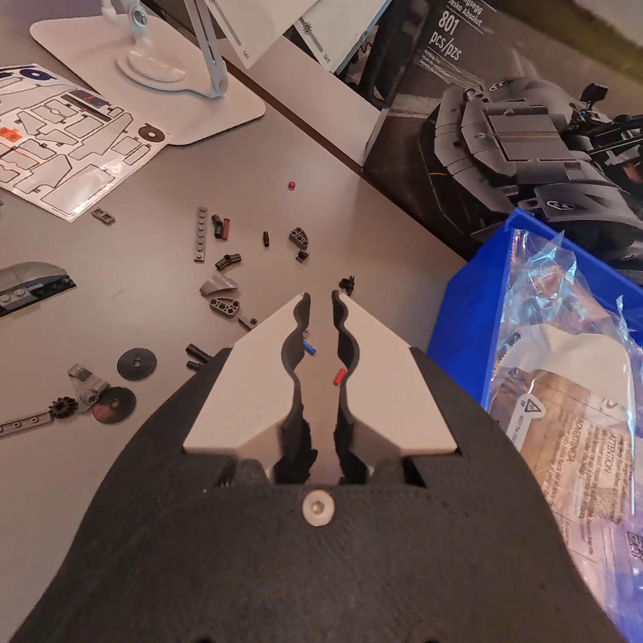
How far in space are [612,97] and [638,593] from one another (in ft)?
1.19

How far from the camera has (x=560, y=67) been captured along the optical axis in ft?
0.71

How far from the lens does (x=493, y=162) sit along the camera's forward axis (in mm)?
279

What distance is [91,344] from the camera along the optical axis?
196mm

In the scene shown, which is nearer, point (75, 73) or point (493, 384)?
point (493, 384)

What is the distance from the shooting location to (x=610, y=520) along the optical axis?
13.5cm

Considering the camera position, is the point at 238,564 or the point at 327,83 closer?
the point at 238,564

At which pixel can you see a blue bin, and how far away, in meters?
(462, 323), 0.233 meters

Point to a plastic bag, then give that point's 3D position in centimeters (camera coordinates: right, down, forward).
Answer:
(570, 365), at (15.0, 2.6, 16.2)

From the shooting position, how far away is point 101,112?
0.28 m

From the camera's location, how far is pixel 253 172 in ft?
1.03

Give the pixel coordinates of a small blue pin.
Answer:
(309, 347)

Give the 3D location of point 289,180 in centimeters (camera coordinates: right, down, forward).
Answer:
(-3.9, -17.2, 32.8)

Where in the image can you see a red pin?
(340, 376)

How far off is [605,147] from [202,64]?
1.521 ft

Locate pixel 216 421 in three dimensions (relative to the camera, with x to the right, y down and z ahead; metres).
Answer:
(-0.027, 0.026, 0.069)

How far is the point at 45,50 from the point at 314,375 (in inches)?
18.21

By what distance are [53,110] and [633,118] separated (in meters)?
0.51

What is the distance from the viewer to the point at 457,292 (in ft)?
0.94

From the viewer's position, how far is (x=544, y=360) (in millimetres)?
169

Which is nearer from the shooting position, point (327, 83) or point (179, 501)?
point (179, 501)
